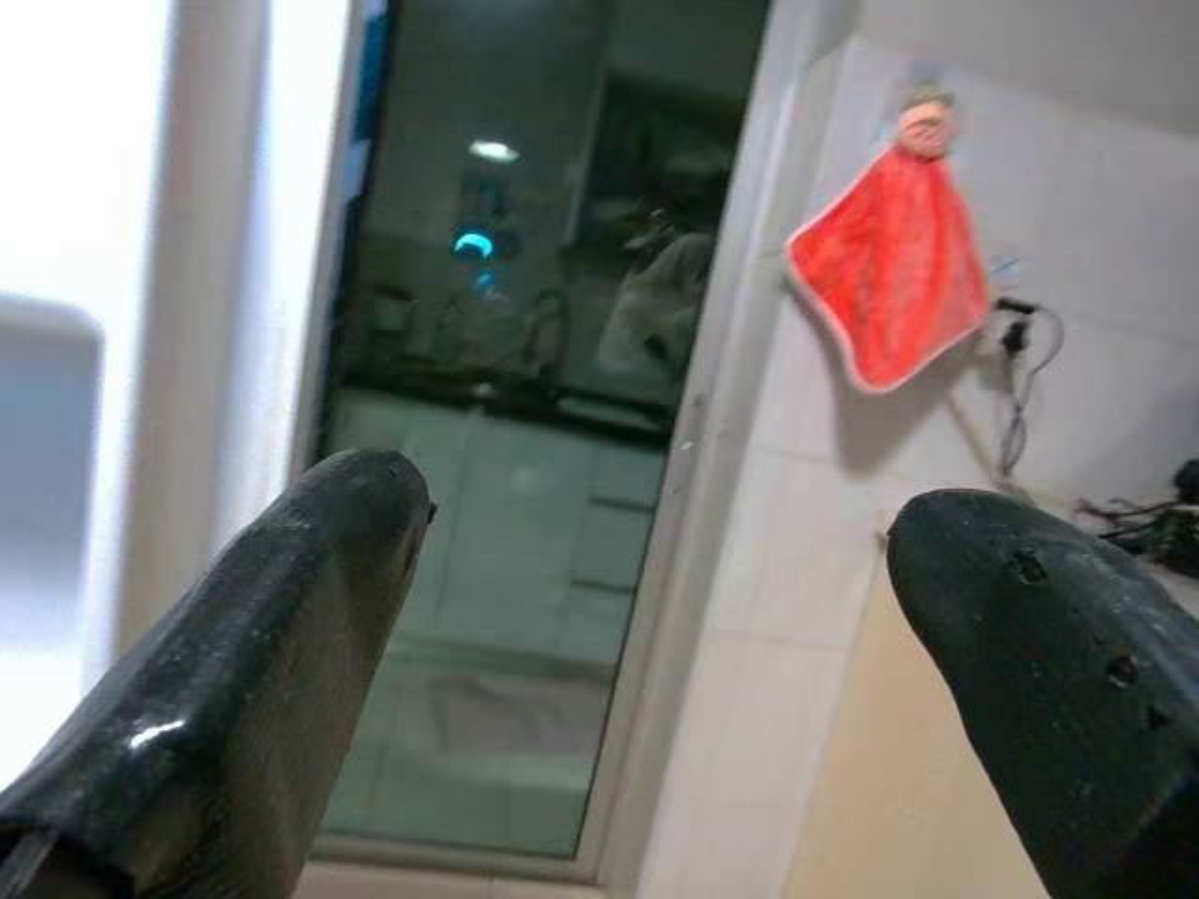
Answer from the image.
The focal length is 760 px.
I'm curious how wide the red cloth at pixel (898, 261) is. 8.9 inches.
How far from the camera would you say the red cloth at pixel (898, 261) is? 36.1 inches.
